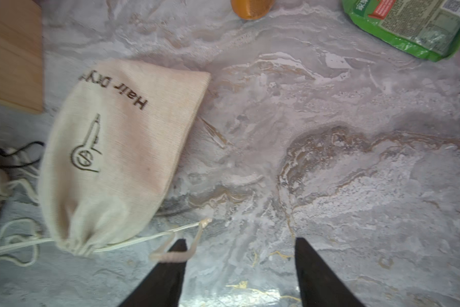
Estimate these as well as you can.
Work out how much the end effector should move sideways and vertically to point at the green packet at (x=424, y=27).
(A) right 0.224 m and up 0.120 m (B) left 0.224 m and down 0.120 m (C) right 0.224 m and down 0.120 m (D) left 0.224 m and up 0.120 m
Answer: (A)
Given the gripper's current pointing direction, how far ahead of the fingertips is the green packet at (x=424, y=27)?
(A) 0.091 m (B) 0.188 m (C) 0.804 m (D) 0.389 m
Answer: (B)
